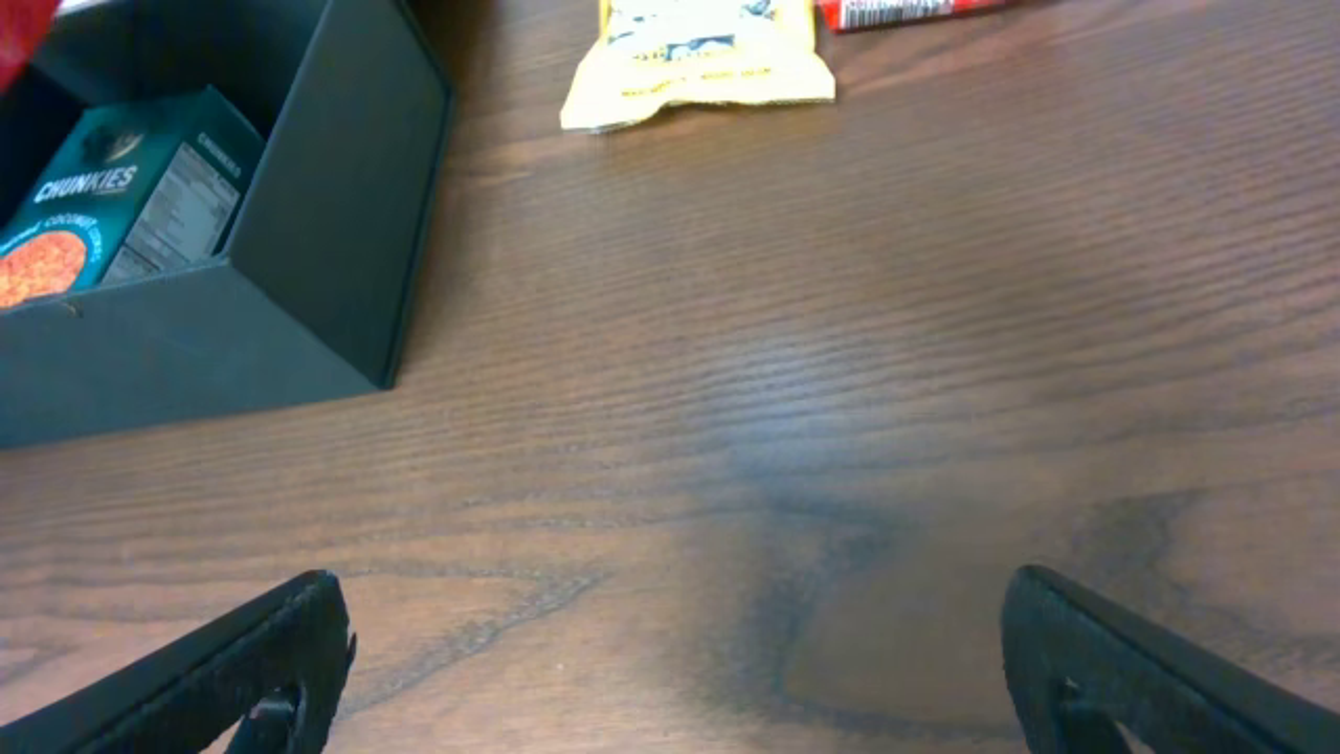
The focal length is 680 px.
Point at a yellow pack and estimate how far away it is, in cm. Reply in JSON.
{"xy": [685, 51], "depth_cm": 27.6}
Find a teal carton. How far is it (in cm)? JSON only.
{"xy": [128, 210], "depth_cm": 28.4}
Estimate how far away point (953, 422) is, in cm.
19.5
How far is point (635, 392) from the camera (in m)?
0.227
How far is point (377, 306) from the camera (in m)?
0.256
